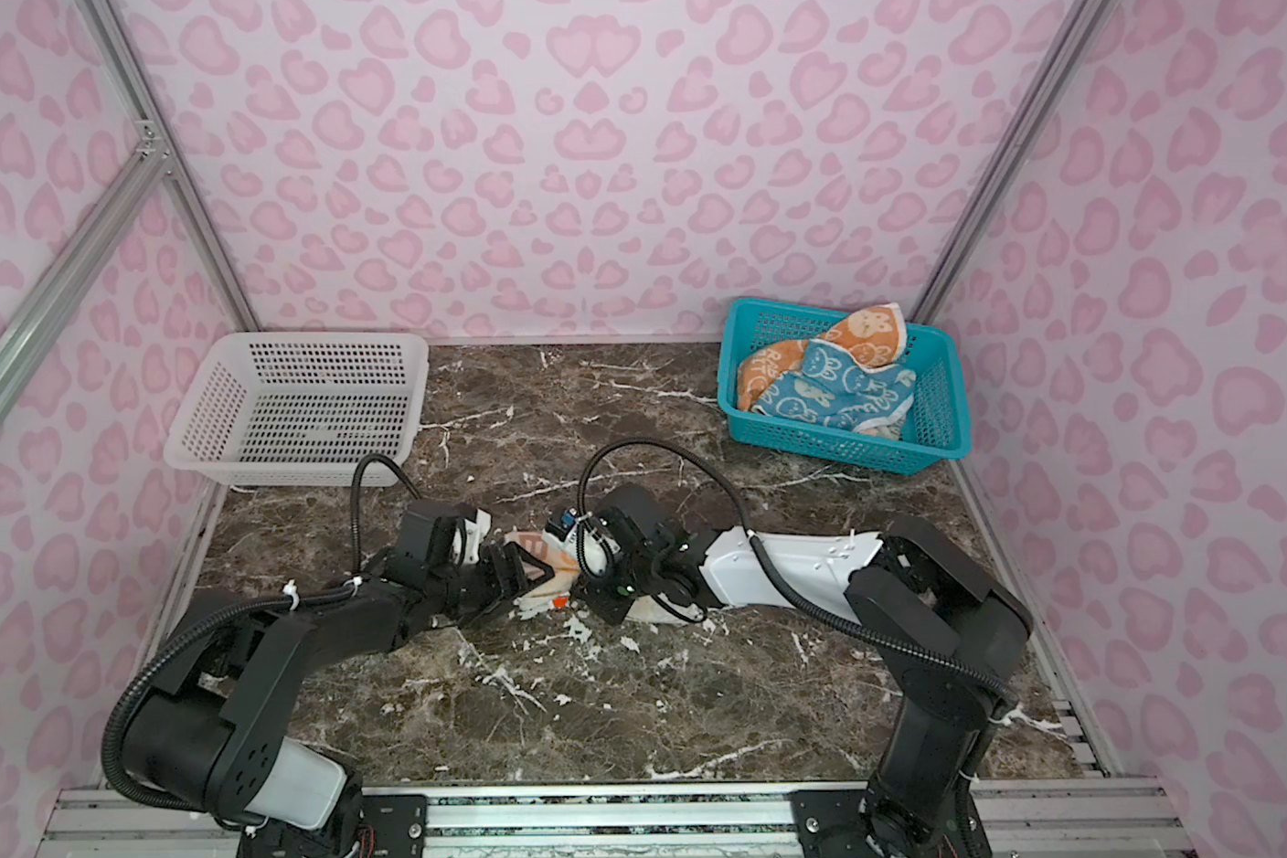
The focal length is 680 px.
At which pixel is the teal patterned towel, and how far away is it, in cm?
(829, 386), 111.0 cm
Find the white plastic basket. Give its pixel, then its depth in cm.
(252, 408), 112.7 cm
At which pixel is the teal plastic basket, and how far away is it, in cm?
(939, 425), 101.8 cm
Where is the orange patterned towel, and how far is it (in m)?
(870, 336), 1.093 m
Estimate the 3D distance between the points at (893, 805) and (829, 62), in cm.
87.0
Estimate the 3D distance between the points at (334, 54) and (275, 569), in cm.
69.8
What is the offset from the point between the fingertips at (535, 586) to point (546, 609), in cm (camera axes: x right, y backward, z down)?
1.4, -1.4, 3.5
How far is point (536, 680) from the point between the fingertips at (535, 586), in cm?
11.4
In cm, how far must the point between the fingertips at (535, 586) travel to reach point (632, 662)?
15.6
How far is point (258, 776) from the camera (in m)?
0.465
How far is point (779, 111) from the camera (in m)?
0.955
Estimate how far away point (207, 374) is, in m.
1.064
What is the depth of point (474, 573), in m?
0.812
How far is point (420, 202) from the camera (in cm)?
105.5
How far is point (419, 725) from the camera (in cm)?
82.5
